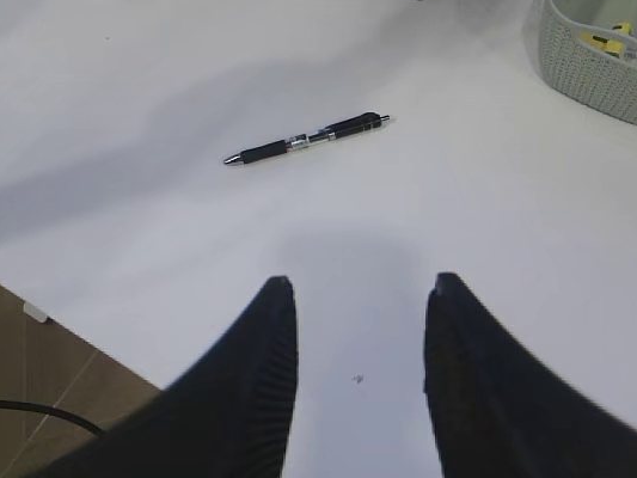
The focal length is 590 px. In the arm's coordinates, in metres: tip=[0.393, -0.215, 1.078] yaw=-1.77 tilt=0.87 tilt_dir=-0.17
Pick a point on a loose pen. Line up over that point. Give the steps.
Loose pen: pixel (306, 139)
Spot straight below the gripper: (365, 399)
Error right in the image ~ -0.047 m
Error up in the image ~ 0.210 m
Image right, in the arm's axes = (cos(yaw), sin(yaw)) = (cos(-1.77), sin(-1.77)) = (-0.198, -0.980)
Image up, in the arm's axes = (-sin(yaw), cos(yaw)) = (0.980, -0.198)
Move = error right * image right + error up * image up = -0.047 * (-0.198, -0.980) + 0.210 * (0.980, -0.198) = (0.215, 0.004) m
Target = tip + move = (0.393, -0.215) + (0.215, 0.004) = (0.608, -0.211) m
Distance to move = sqrt(0.215**2 + 0.004**2) = 0.215 m
Lined up to begin with (within 0.02 m)? 0.215 >= 0.02, so no
